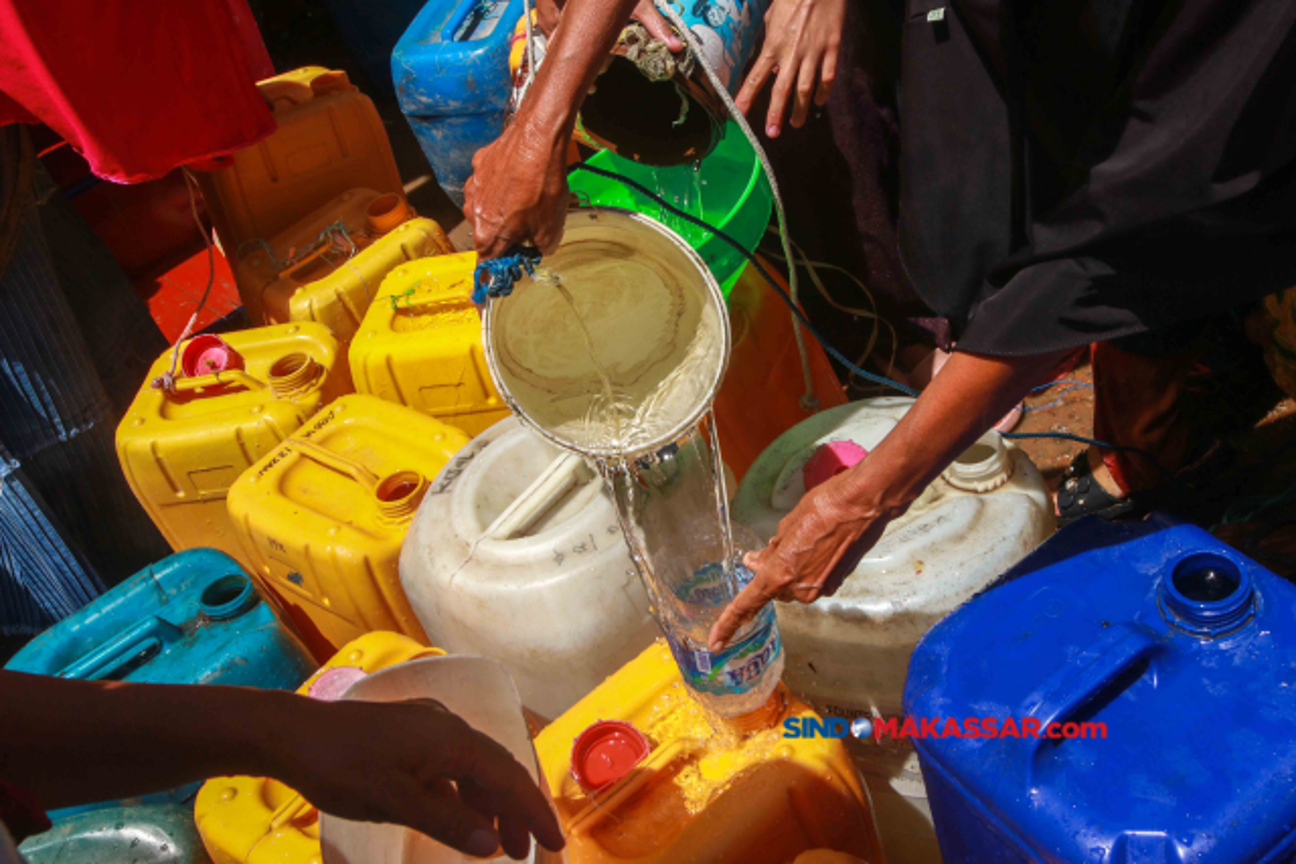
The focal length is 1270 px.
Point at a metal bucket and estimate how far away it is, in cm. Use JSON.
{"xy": [612, 336], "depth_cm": 116.2}
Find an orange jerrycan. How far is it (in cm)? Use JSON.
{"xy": [341, 516], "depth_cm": 142.1}
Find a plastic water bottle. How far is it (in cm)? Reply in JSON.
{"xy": [697, 571], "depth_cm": 122.0}
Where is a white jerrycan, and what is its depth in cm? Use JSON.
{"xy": [527, 567], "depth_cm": 122.2}
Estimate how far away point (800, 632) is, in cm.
118.0
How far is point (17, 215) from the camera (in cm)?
172.7
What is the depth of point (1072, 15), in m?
0.912
